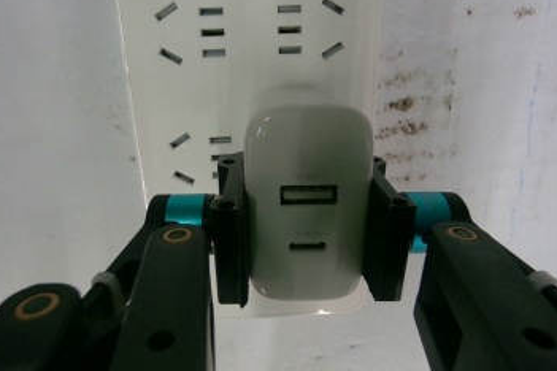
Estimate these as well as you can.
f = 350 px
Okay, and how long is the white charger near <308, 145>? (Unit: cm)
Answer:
about 7 cm
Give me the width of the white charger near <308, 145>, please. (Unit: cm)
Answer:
about 3 cm
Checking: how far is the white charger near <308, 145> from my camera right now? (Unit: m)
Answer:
about 0.09 m
